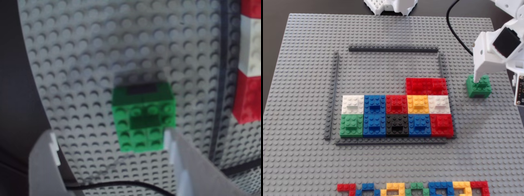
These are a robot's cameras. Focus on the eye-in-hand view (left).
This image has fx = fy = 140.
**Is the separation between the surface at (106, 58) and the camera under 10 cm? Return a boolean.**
False

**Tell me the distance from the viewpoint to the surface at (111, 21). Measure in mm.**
106

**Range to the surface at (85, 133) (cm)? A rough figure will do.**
16

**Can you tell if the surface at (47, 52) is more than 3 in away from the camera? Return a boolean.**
True

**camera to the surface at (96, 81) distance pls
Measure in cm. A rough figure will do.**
13

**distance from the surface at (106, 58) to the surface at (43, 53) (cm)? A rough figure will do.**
5

